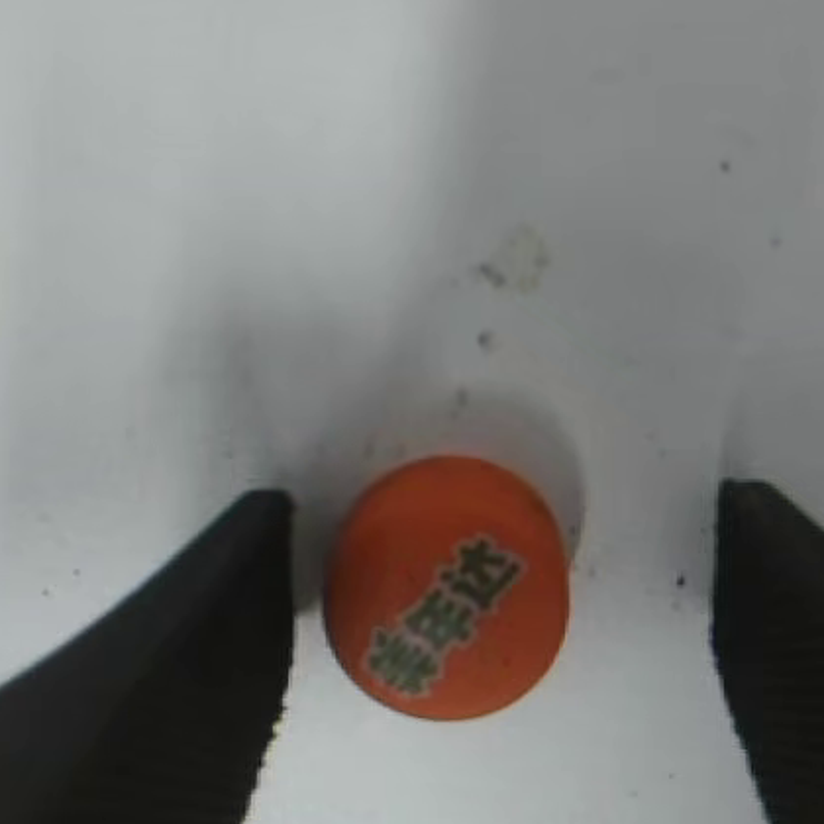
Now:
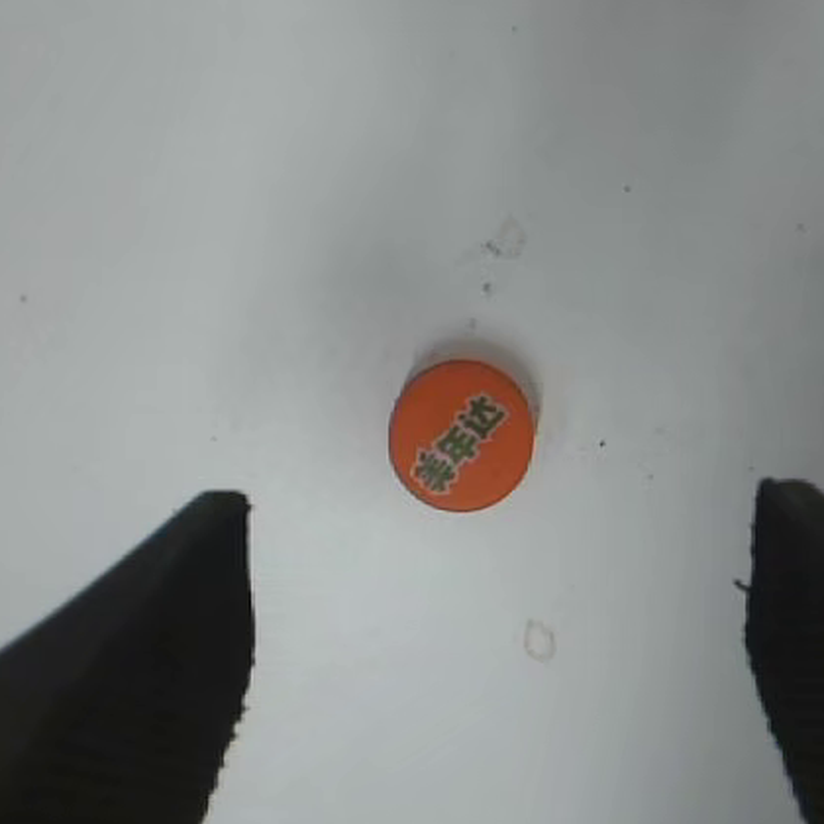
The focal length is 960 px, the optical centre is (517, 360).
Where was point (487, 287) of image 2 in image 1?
[484, 339]
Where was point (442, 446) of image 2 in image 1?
[414, 623]
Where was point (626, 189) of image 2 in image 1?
[727, 164]
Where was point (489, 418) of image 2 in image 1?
[493, 577]
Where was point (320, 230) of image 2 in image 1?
[190, 249]
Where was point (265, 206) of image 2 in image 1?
[90, 211]
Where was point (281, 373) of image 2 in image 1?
[144, 487]
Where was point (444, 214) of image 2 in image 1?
[405, 217]
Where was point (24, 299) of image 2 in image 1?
out of view
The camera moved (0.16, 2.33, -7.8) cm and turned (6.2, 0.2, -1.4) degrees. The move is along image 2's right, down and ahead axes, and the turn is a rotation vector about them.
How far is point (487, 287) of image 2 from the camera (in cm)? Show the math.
Same point in image 1: (484, 339)
Lens distortion: small
Corrected for the turn = (484, 339) rotated by (-6.2, -0.2, 1.4) degrees = (480, 442)
Parallax in y = 442 - 287 = 155 px
Pixels from centre = 442 - 360 = 82 px
Depth = (focal length × move down - pixels from centre × move ahead) / parallax = (960 × 2.33 - 82 × (-7.8)) / 155 = (2236.8 - (-639.6)) / 155 = 2876.4 / 155 = 18.6 cm
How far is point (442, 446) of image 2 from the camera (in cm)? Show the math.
Same point in image 1: (414, 623)
Lens distortion: small
Corrected for the turn = (414, 623) rotated by (-6.2, -0.2, 1.4) degrees = (399, 736)
Parallax in y = 736 - 446 = 290 px
Pixels from centre = 736 - 360 = 376 px
Depth = (focal length × move down - pixels from centre × move ahead) / parallax = (960 × 2.33 - 376 × (-7.8)) / 290 = (2236.8 - (-2932.8)) / 290 = 5169.6 / 290 = 17.8 cm
